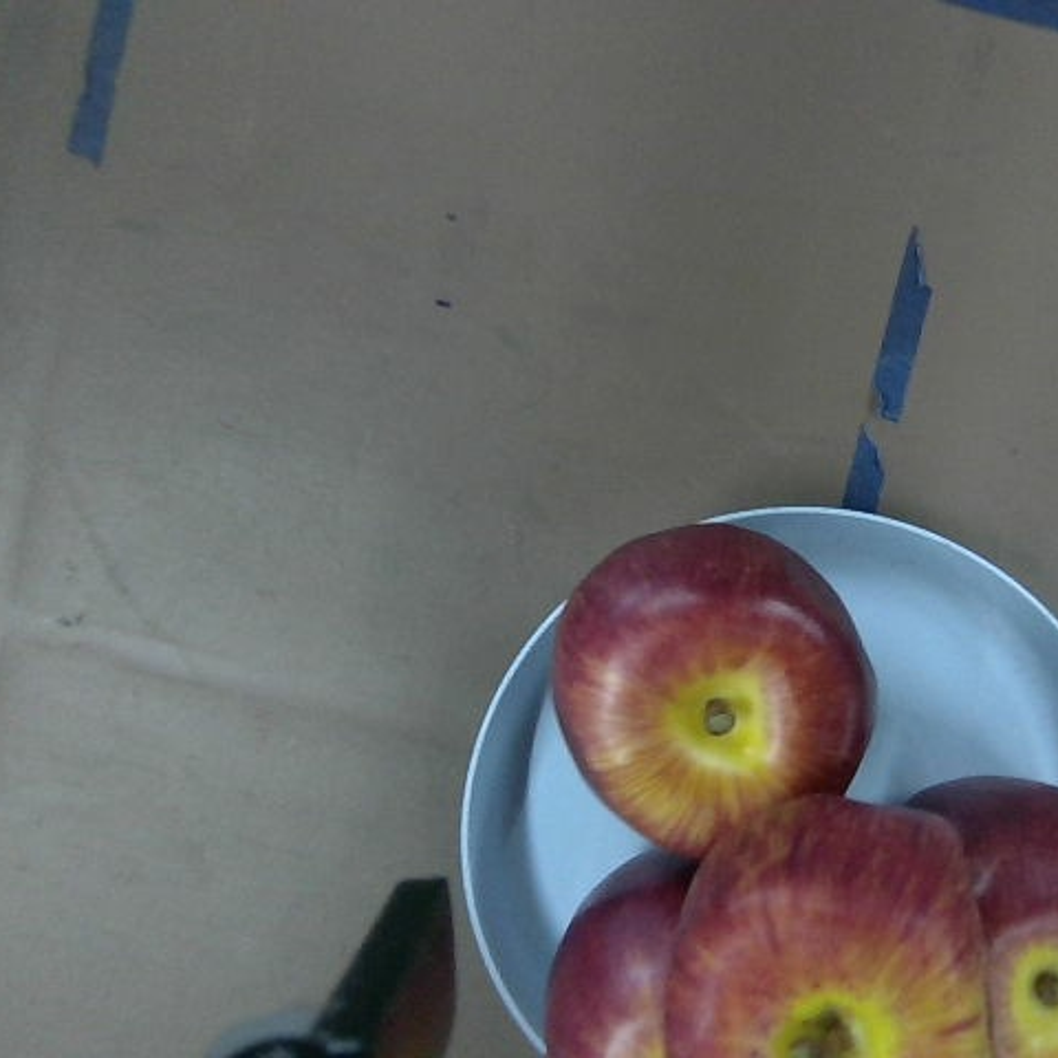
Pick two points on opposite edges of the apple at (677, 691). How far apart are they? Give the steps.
Physical size ≈ 6.9 cm
Endpoints: (566, 742), (848, 615)
Apparent size = √((848 − 566)² + (742 − 615)²) = 309 px
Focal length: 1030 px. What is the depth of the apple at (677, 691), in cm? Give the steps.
Depth = focal length × physical size ÷ apparent size = 1030 × 6.9 ÷ 309 = 23.0 cm
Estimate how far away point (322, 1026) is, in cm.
11.1
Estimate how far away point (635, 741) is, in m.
0.22
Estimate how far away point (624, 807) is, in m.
0.23
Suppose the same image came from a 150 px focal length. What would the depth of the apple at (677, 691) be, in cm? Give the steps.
Depth = focal length × physical size ÷ apparent size = 150 × 6.9 ÷ 309 = 3.3 cm
